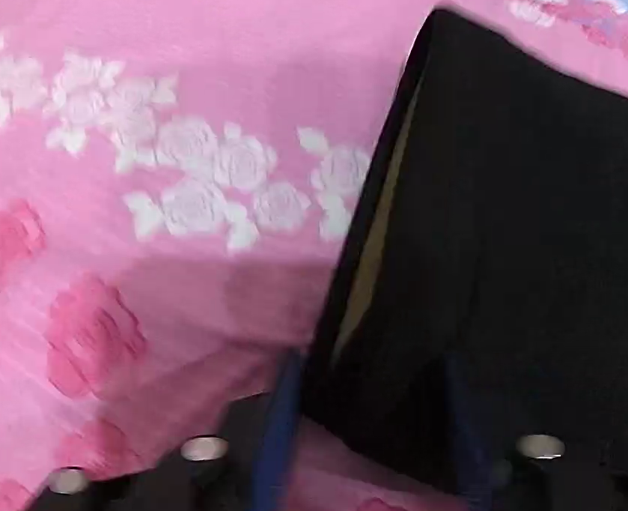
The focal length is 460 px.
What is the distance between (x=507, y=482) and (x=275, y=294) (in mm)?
97

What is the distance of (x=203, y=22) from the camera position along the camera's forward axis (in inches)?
9.02

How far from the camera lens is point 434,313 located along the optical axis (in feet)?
0.44

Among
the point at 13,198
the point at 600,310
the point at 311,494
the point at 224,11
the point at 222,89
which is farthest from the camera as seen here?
the point at 224,11

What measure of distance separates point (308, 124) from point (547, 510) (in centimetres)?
16.8

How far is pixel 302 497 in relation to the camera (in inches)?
4.66

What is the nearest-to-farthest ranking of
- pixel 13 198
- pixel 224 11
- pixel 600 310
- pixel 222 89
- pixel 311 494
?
pixel 311 494, pixel 600 310, pixel 13 198, pixel 222 89, pixel 224 11

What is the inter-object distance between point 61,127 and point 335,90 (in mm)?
129

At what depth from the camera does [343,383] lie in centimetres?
12.8

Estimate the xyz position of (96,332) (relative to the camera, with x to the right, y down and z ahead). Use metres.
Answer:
(-0.072, 0.025, 0.139)

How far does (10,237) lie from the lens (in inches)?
6.06

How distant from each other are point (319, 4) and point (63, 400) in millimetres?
240

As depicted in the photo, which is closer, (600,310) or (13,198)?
(600,310)

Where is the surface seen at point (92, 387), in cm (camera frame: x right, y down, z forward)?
(-7.1, 4.1, 13.0)

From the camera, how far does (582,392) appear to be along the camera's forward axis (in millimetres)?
127

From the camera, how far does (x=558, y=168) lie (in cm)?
16.1

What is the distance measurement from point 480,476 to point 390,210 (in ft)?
0.32

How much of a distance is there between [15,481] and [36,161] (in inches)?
5.07

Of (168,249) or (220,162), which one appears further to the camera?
(220,162)

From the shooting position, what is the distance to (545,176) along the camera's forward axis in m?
0.16

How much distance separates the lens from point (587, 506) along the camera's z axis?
0.182 feet

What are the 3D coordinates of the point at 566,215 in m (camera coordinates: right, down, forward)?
(0.094, -0.015, 0.154)

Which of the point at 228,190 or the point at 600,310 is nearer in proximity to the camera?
the point at 600,310
